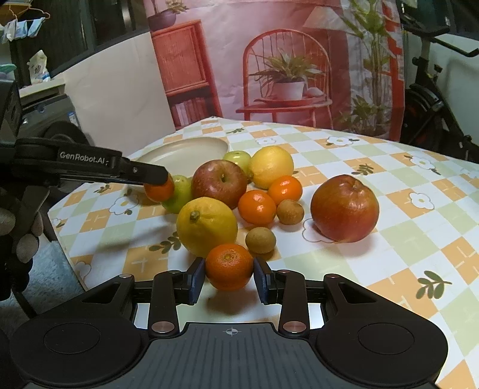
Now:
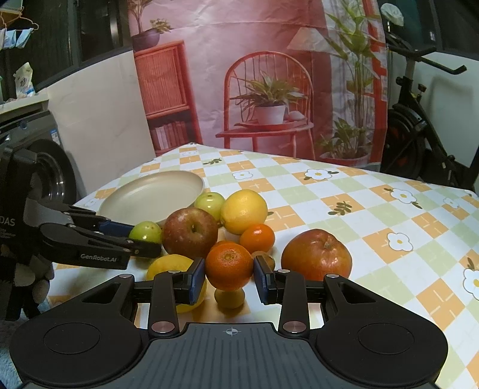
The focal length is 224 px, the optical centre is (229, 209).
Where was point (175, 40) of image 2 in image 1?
[192, 19]
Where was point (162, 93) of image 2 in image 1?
[181, 70]
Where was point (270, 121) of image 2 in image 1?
[289, 97]
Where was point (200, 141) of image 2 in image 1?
[221, 116]
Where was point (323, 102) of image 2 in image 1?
[341, 79]
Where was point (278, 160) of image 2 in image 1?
[299, 128]
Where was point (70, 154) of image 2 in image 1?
[88, 135]
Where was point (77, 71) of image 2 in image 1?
[93, 55]
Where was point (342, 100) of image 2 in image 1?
[359, 77]
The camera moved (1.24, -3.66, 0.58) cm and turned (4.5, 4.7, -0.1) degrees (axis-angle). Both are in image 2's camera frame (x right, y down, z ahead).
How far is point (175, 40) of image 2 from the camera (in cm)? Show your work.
Same point in image 1: (192, 19)
Lens distortion: too large to triangulate
Estimated depth: about 67.8 cm
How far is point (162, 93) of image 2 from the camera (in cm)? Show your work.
Same point in image 1: (181, 70)
Lens distortion: too large to triangulate
Estimated depth: about 78.8 cm
